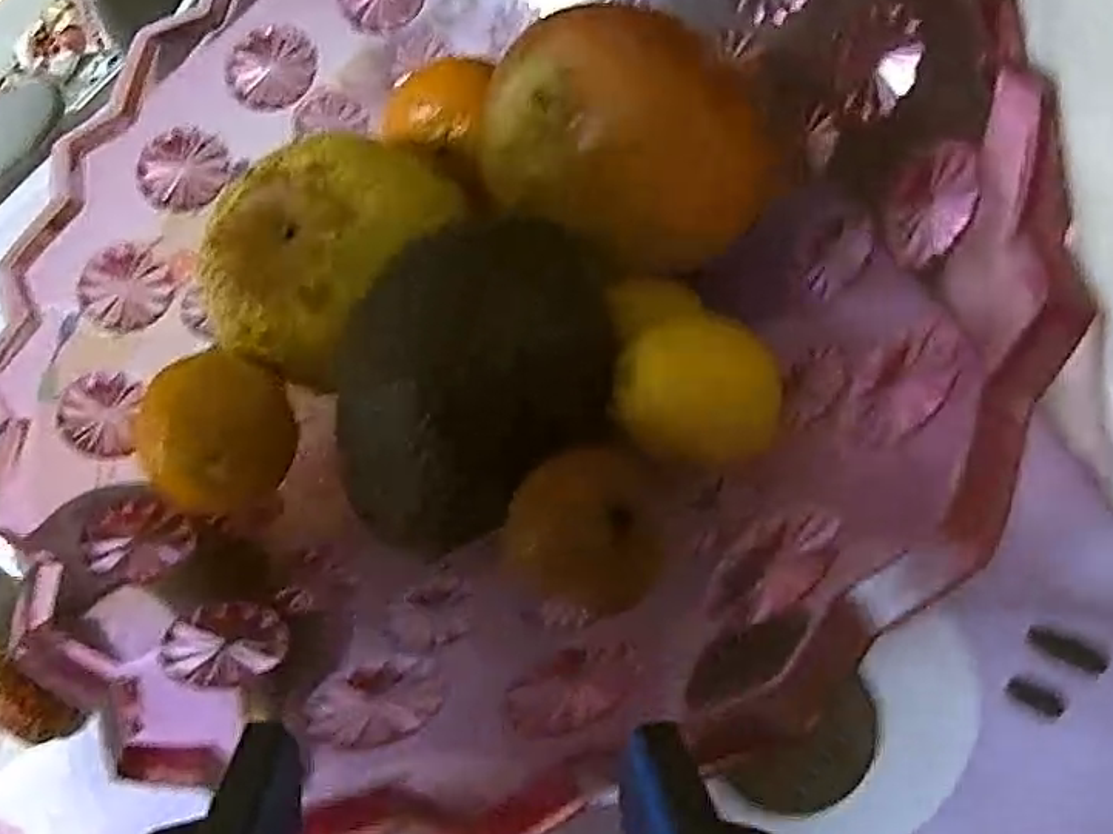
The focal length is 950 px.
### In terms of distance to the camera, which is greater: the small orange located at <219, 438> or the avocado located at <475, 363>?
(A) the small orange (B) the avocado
A

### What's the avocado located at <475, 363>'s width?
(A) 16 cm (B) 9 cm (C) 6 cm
C

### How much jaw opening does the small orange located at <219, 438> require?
4 cm

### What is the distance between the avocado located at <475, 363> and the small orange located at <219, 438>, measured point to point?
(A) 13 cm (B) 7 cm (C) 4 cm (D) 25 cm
B

